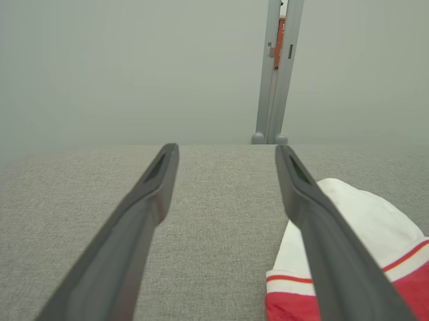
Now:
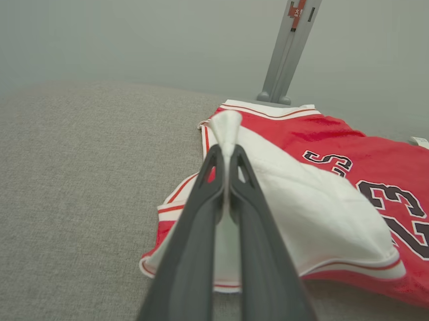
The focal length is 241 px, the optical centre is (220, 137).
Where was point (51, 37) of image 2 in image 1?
[37, 109]
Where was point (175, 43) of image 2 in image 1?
[161, 97]
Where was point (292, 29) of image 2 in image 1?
[275, 68]
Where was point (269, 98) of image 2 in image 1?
[264, 139]
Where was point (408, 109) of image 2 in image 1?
[410, 127]
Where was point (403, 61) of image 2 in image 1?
[393, 81]
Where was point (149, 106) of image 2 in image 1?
[128, 170]
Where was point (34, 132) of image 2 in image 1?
out of view
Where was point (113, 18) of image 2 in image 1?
[96, 83]
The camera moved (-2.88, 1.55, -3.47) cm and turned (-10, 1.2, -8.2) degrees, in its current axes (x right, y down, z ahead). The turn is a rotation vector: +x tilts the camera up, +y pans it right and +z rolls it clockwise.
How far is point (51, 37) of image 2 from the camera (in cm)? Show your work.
Same point in image 1: (37, 109)
Lens distortion: too large to triangulate
Depth ≈ 65.3 cm
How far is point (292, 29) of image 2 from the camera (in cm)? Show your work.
Same point in image 1: (275, 68)
Lens distortion: small
Without the rotation = (275, 68) rotated by (10, -1.2, 8.2) degrees = (286, 29)
Disparity in x = 286 − 292 = -6 px, too small to triangulate
Depth ≈ 65.0 cm
